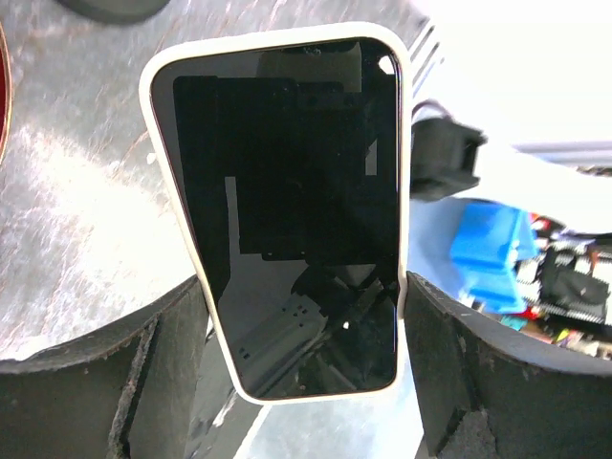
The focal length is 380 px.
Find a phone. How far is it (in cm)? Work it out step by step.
Position in the image: (288, 211)
Opposite edges: (179, 219), (408, 209)
Span in pixels = sqrt((408 - 179)^2 + (219 - 209)^2) = 229 px
Actual span: about 7.3 cm
Depth = focal length * actual span / span in pixels = 380 * 7.3 / 229 = 12.1 cm
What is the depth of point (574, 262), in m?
3.574
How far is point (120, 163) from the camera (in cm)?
28.2
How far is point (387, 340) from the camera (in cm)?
15.3
